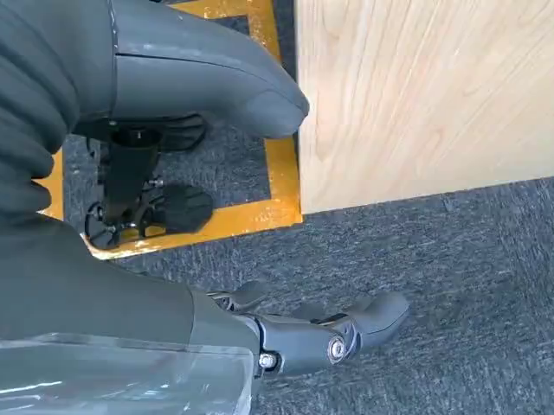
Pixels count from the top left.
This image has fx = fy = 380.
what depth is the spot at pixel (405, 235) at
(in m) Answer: 0.724 m
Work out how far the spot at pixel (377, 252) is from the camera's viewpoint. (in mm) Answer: 719 mm
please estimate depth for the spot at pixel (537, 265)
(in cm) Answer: 68.5 cm
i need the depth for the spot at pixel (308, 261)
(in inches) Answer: 28.7 in
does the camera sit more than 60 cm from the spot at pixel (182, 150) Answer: Yep
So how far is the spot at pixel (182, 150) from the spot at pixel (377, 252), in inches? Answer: 17.9 in
